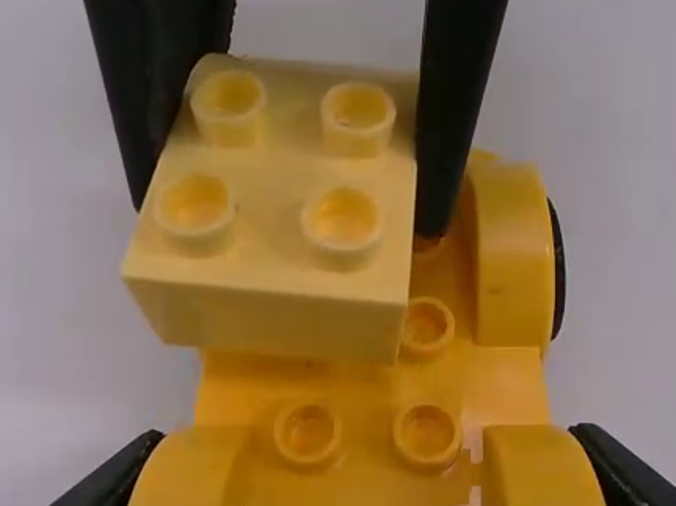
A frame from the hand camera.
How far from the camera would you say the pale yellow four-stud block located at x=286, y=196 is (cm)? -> The pale yellow four-stud block located at x=286, y=196 sits about 7.5 cm away.
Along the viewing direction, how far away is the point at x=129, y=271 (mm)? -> Estimated at 70 mm.
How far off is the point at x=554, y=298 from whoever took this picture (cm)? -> Depth: 9.3 cm.
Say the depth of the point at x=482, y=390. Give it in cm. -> Roughly 9.0 cm.
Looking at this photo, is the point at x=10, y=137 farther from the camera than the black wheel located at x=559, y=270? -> yes
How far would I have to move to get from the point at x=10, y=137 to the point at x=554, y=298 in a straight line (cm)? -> 13.6 cm or so.
